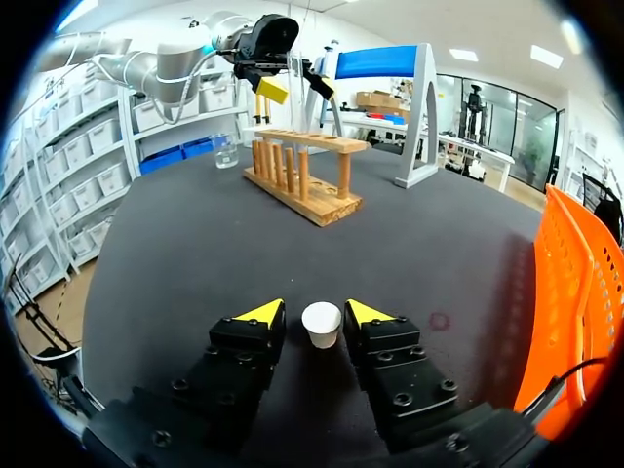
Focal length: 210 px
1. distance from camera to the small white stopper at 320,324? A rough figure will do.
approximately 10 cm
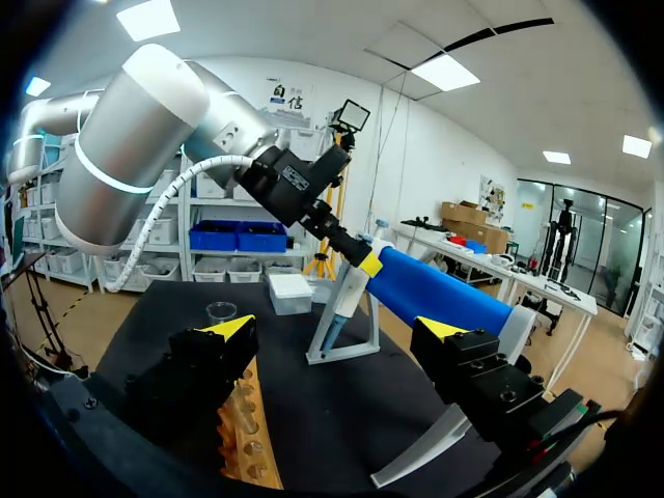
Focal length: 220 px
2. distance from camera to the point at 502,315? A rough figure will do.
approximately 13 cm
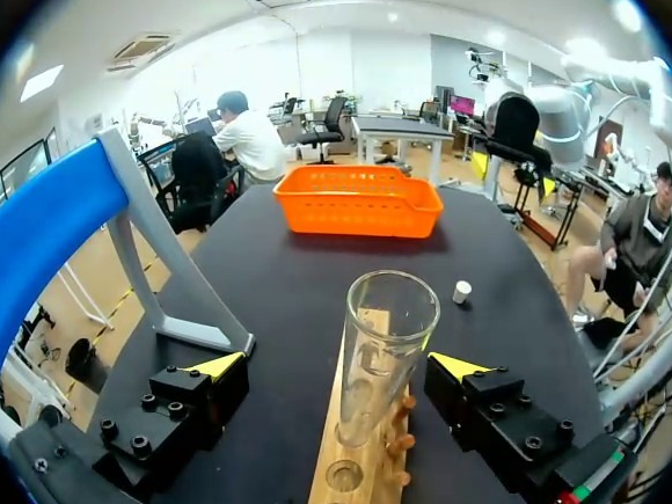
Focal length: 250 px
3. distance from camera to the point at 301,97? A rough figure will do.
approximately 435 cm
